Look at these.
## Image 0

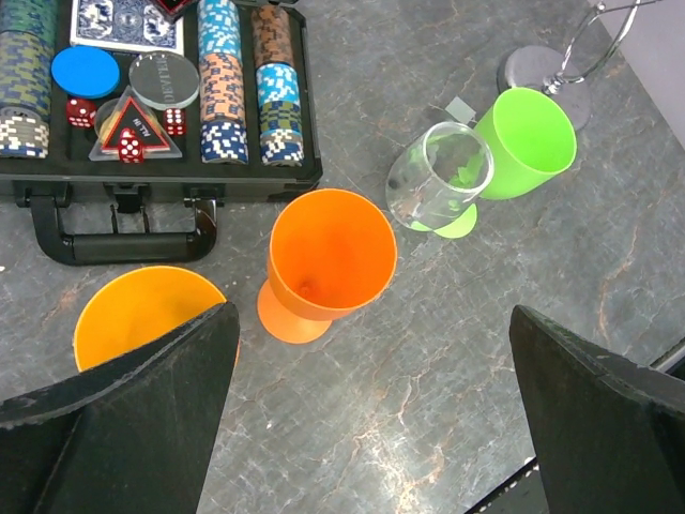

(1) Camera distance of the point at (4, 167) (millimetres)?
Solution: Approx. 374 millimetres.
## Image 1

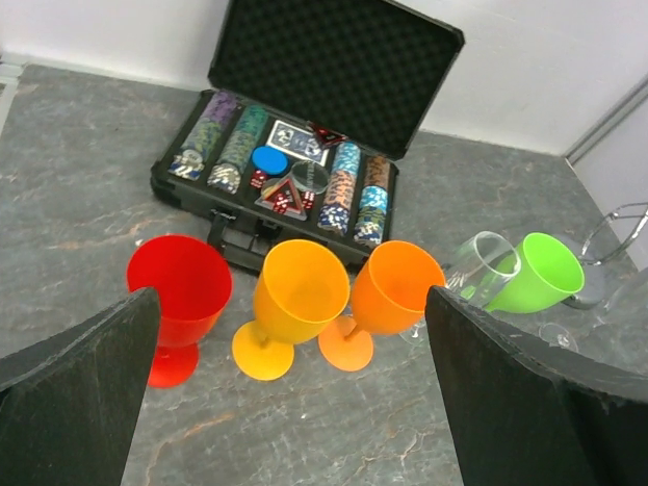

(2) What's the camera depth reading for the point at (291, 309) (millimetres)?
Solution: Approx. 454 millimetres.
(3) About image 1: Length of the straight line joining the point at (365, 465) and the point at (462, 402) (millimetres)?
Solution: Approx. 423 millimetres.
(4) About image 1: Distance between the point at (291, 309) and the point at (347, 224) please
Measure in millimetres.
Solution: Approx. 191 millimetres.
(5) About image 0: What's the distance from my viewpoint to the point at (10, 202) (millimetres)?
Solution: Approx. 418 millimetres.
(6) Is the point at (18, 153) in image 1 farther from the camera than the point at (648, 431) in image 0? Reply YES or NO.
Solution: YES.
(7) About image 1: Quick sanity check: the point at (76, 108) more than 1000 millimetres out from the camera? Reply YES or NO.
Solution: NO.
